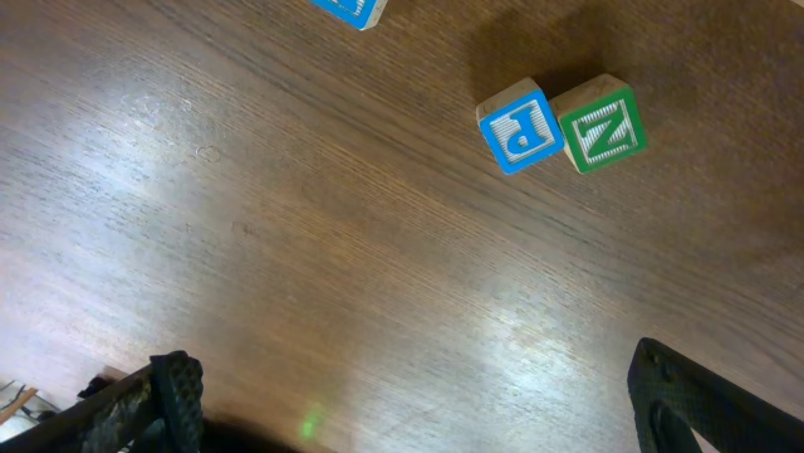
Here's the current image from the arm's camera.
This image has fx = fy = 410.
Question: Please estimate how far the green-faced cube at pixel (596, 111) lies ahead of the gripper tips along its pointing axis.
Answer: 106 mm

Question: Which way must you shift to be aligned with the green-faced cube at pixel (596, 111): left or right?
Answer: right

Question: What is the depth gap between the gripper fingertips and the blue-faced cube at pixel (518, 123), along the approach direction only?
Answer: 111 mm

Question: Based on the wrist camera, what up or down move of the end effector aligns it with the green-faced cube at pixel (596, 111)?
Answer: up: 41 mm

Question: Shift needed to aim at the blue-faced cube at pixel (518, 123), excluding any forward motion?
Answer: right: 52 mm / up: 34 mm

